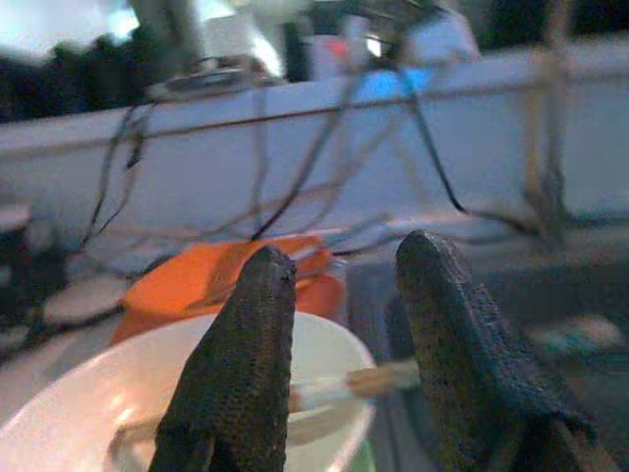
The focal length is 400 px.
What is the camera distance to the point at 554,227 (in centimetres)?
48.7

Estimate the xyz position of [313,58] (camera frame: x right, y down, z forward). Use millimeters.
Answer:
(-5, -257, 567)

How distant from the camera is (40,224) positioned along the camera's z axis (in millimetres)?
554

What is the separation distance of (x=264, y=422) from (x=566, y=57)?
0.573m

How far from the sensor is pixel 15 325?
0.460m

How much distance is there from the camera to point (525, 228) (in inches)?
21.36

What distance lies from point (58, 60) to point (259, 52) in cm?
32.1

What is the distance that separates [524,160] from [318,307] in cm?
34.6

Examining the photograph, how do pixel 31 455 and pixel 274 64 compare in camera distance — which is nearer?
pixel 31 455

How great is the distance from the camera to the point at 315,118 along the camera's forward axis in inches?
20.79

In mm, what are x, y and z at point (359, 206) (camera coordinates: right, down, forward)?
(60, -45, 567)

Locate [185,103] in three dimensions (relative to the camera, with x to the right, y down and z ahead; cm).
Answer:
(-17.5, -17.8, 52.7)

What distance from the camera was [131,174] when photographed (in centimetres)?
56.7

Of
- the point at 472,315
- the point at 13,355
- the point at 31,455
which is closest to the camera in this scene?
the point at 472,315

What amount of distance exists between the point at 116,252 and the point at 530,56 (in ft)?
2.050

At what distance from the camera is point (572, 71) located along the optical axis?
490 millimetres

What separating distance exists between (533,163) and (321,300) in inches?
13.49

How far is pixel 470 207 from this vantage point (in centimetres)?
55.1

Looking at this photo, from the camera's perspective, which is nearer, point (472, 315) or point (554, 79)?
point (472, 315)

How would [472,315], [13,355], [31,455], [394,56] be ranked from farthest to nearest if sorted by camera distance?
[394,56], [13,355], [31,455], [472,315]

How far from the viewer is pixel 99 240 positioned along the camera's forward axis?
59.2 cm

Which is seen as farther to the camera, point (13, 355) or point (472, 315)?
point (13, 355)

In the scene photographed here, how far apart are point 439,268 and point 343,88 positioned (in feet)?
1.547
